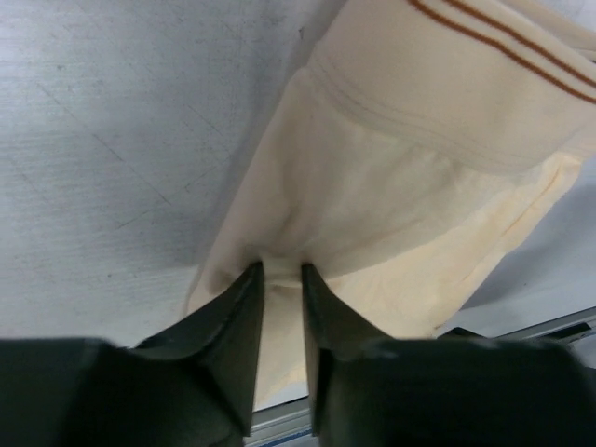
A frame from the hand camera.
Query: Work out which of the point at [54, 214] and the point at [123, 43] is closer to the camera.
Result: The point at [123, 43]
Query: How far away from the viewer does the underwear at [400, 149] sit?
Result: About 13.2 cm
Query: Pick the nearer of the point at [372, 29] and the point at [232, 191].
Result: The point at [372, 29]
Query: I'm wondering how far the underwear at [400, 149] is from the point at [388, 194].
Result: About 1.9 cm
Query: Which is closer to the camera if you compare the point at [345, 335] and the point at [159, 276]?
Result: The point at [345, 335]
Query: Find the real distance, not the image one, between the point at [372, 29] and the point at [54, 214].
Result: About 11.0 cm
